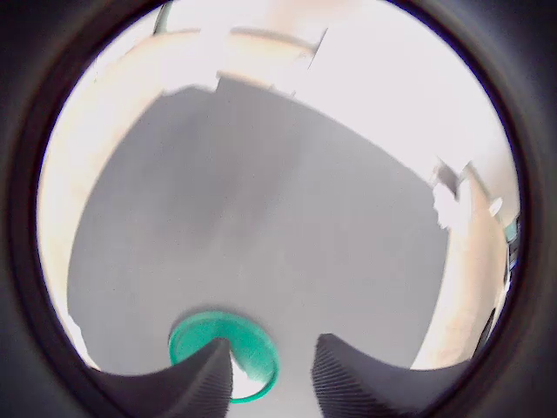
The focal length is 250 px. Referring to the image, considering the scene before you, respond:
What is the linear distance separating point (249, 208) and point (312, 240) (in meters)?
0.06

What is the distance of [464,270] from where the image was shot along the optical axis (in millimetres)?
232

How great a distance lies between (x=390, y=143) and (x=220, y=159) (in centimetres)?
23.3

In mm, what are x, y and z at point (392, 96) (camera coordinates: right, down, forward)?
(164, -175, 274)

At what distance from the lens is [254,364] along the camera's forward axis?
15.3 centimetres

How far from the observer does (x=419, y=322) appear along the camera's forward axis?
0.19 m

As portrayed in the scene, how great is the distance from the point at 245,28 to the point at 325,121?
233 mm

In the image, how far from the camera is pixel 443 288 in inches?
8.40

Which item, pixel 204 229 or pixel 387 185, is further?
pixel 387 185

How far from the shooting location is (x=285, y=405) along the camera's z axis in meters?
0.14

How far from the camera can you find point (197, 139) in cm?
20.6

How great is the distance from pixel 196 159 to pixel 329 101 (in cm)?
20.3

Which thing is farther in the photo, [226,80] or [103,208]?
[226,80]

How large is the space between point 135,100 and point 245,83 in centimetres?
14.8

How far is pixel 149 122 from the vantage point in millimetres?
202

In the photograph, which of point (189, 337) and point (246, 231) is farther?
point (246, 231)

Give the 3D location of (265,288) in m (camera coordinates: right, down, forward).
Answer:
(-0.012, 0.054, 0.179)

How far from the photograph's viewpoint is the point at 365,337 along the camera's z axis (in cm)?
17.9

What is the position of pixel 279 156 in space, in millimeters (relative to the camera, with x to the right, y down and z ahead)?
(-1, -53, 217)

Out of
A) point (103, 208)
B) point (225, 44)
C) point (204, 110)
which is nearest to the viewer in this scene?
point (103, 208)

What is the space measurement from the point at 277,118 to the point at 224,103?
0.06m

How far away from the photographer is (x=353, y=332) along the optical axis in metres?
0.18

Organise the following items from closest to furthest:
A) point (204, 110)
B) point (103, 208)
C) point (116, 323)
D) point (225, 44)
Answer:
point (116, 323)
point (103, 208)
point (204, 110)
point (225, 44)
